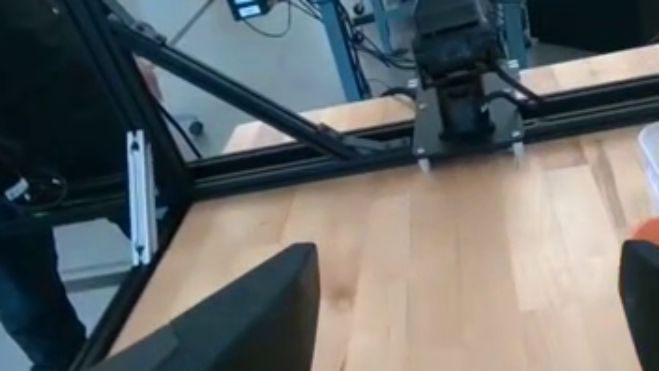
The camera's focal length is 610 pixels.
Of the spot at column 616, row 163 and the spot at column 405, row 89, the one sitting further away is the spot at column 405, row 89.
In the comparison between the spot at column 210, row 124 and the spot at column 457, row 315, the closer to the camera is the spot at column 457, row 315.
Subtracting the depth of the spot at column 278, row 341 from that of the spot at column 257, row 109 gives 599 mm.
The distance between the camera and the spot at column 296, row 210 comes out to 688 mm.
